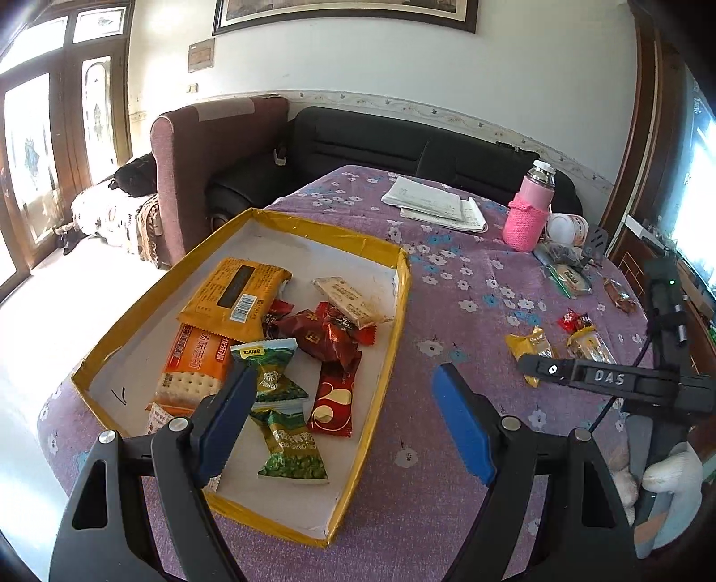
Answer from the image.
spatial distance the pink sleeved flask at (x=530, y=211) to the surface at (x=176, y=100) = 2.765 m
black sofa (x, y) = (x=403, y=143)
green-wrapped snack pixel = (x=568, y=278)
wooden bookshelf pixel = not in view
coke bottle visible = false
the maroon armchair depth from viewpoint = 1.090 m
